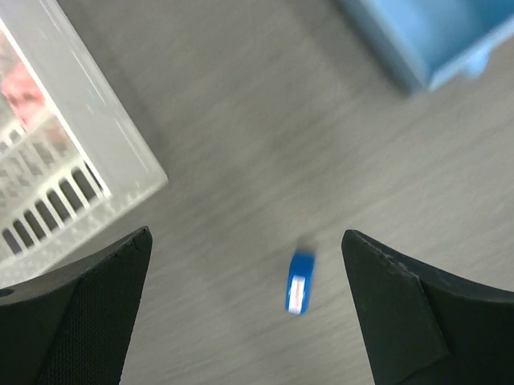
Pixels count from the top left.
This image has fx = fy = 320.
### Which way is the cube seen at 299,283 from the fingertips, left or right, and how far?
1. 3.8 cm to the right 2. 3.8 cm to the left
1.

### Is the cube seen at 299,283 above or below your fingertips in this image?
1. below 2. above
1.

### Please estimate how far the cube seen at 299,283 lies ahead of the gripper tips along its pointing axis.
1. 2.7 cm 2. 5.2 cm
1.

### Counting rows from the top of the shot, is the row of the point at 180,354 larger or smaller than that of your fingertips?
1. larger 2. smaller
1.

